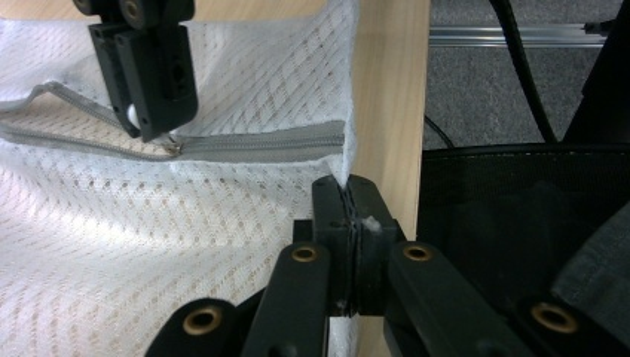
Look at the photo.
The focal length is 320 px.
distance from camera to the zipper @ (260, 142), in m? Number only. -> 0.128
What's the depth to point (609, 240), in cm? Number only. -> 13.3
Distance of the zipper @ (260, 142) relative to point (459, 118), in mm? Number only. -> 753
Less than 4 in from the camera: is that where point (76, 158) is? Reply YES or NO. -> NO
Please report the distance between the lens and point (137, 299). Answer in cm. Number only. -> 11.2
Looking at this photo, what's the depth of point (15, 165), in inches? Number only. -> 5.8
